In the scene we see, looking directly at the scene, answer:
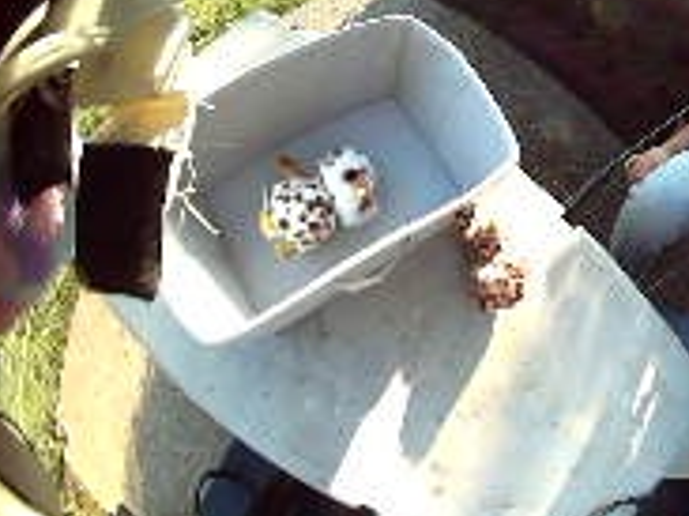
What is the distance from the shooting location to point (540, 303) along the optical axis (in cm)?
35.2

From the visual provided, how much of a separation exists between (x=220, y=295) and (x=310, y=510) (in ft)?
1.80

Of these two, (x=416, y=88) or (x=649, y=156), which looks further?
(x=649, y=156)

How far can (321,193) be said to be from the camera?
13.17 inches

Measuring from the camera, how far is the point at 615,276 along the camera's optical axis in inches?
13.39

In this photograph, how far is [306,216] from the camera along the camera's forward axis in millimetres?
329

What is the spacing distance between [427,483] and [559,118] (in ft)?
4.44

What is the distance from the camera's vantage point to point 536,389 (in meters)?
0.33

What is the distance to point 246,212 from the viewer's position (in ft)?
1.36

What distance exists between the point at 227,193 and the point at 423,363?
14.49 inches

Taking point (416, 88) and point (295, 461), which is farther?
point (295, 461)

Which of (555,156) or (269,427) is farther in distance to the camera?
(555,156)

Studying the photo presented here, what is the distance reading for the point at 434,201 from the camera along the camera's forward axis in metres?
0.38

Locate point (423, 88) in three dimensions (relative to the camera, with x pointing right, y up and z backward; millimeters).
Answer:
(86, 224, -338)

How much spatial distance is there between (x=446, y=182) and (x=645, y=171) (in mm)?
543

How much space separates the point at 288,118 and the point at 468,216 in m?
0.27

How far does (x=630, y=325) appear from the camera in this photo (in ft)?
1.04

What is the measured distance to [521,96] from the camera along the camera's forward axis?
95.1 centimetres

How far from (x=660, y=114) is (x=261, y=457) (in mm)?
1861

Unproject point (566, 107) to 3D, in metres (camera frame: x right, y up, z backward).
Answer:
(0.891, 0.720, -0.918)

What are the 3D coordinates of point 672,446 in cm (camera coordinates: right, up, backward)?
(67.2, -41.0, -24.0)
